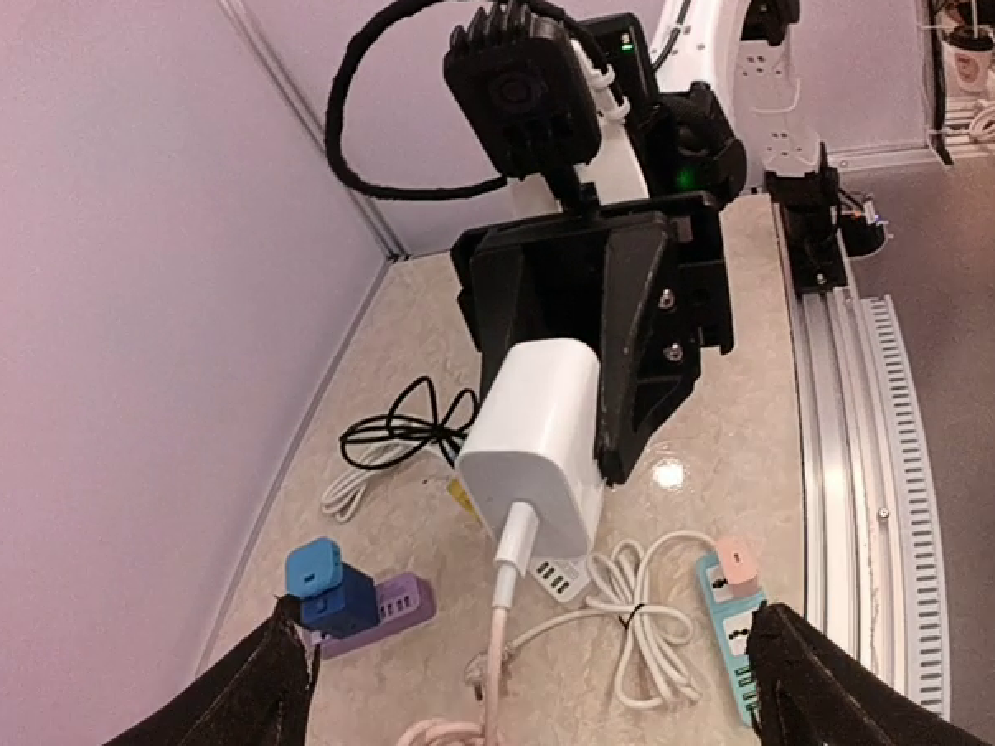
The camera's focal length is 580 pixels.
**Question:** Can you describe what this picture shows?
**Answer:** A robot arm's black gripper holds a white charger with a cable above a table with power strips and coiled cables.

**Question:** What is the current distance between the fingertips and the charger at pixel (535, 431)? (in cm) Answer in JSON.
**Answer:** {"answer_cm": 5.0}

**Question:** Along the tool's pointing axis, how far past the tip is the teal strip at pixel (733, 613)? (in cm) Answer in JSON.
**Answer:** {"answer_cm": 22.9}

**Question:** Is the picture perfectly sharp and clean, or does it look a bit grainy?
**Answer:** It looks a bit grainy and soft.

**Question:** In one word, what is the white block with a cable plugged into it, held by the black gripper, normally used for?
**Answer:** Charging

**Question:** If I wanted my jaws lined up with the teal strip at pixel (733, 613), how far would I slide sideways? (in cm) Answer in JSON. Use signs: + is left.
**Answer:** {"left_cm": -17.6}

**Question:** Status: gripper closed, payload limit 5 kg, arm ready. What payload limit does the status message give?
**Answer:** The payload limit is 5 kg.

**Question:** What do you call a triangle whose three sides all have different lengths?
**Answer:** A scalene triangle

